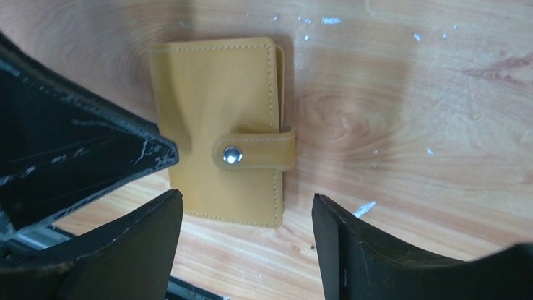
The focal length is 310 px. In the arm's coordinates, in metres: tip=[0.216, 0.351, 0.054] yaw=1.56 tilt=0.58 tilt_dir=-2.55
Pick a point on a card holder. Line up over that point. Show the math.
Card holder: at (217, 77)
Going straight down, the gripper lands at: (261, 178)
Error right in the image: about -0.023 m
Error up in the image: about 0.053 m
Image right, in the arm's axes = (cos(yaw), sin(yaw)) = (cos(1.56), sin(1.56)) = (0.011, 1.000)
Image up, in the arm's axes = (-sin(yaw), cos(yaw)) = (-1.000, 0.011)
Move = error right * image right + error up * image up = -0.023 * (0.011, 1.000) + 0.053 * (-1.000, 0.011) = (-0.053, -0.022) m
Goal = tip + move = (0.216, 0.351) + (-0.053, -0.022) = (0.163, 0.329) m
Length of the move = sqrt((-0.053)^2 + (-0.022)^2) = 0.057 m
Lined up before moving (within 0.02 m)? 0.057 >= 0.02, so no
